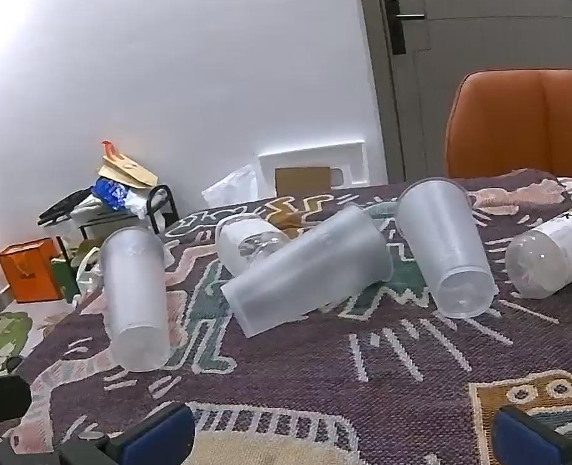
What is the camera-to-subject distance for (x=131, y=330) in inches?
15.40

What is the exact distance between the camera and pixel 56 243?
229.0 centimetres

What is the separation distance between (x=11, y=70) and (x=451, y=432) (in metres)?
2.540

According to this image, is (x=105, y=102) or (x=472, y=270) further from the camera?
(x=105, y=102)

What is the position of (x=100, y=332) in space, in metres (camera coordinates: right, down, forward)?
(-0.213, 0.107, 0.497)

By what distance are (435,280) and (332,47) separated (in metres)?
1.572

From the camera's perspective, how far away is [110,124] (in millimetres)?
2065

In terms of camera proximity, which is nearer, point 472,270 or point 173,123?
point 472,270

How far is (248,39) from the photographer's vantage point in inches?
70.87

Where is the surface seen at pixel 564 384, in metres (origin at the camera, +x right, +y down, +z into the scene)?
(0.190, 0.101, 0.268)

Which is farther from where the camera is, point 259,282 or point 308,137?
point 308,137

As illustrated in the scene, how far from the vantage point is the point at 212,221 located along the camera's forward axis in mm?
752

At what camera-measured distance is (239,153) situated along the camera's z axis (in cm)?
200.8

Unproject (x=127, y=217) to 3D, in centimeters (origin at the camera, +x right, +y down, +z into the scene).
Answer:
(-72.1, -8.1, 205.5)

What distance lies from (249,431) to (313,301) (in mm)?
148

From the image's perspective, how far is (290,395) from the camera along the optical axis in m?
0.342

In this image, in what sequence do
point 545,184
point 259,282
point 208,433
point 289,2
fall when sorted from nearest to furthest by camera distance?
point 208,433 < point 259,282 < point 545,184 < point 289,2

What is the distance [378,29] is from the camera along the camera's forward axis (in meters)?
1.676

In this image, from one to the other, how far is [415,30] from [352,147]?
0.542m

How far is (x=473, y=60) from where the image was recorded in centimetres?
163.2

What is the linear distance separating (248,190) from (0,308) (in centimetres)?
184.2

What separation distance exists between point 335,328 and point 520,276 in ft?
0.568

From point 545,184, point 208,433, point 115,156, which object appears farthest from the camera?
point 115,156
